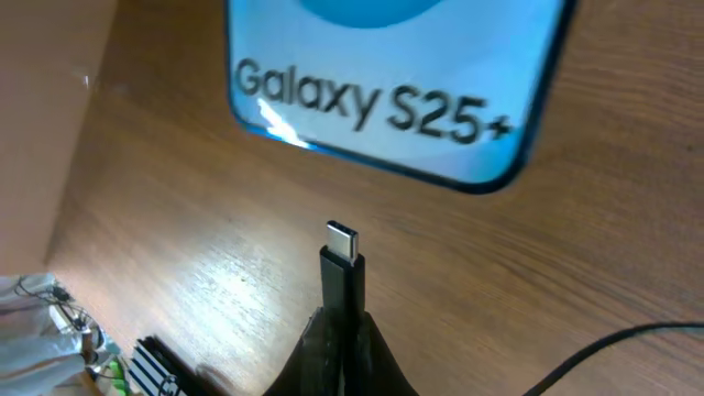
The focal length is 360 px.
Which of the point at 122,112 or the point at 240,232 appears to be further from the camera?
the point at 122,112

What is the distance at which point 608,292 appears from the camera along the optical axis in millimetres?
289

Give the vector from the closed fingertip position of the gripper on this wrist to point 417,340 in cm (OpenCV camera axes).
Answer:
(6.9, 10.9, 26.2)

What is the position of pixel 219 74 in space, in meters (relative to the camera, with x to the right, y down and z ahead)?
(-0.190, -0.180, 0.523)

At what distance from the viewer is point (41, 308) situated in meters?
1.978

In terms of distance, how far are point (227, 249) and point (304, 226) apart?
130mm

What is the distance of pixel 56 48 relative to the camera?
0.597 metres

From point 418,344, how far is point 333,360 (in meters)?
0.320

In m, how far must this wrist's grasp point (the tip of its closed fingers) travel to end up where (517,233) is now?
0.275

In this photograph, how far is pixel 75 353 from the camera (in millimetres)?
1454

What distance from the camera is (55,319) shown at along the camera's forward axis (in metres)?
2.004

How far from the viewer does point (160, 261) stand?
21.62 inches

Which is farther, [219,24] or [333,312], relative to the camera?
[219,24]

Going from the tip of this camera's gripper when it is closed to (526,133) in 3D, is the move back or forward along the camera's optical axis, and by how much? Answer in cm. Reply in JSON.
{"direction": "back", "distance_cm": 3.2}

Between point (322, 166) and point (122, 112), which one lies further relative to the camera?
point (122, 112)

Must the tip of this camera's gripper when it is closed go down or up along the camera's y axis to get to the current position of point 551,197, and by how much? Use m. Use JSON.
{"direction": "up", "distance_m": 0.034}

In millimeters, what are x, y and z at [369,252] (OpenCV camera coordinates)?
(22, 61, 389)

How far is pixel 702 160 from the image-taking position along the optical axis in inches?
10.61

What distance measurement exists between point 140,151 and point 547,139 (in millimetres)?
598

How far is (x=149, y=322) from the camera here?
21.64 inches

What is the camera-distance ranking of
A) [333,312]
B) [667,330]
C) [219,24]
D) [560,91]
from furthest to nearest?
1. [219,24]
2. [560,91]
3. [667,330]
4. [333,312]

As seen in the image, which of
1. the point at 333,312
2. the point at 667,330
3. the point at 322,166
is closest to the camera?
the point at 333,312

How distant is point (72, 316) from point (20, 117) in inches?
71.66

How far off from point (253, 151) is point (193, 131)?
0.129 metres

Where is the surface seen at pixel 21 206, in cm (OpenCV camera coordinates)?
(-60.1, 1.7, 64.9)

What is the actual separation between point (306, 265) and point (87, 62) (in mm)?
576

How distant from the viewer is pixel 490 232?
334 millimetres
